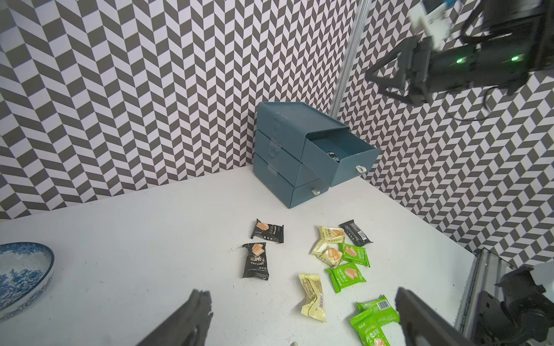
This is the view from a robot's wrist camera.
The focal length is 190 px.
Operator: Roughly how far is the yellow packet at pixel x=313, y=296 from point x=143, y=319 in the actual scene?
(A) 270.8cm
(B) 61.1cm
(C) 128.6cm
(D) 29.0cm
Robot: (D) 29.0cm
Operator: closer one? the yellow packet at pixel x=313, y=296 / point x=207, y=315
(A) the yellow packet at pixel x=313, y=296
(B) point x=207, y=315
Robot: (B) point x=207, y=315
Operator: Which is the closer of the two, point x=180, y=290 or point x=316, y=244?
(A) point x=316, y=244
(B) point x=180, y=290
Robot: (B) point x=180, y=290
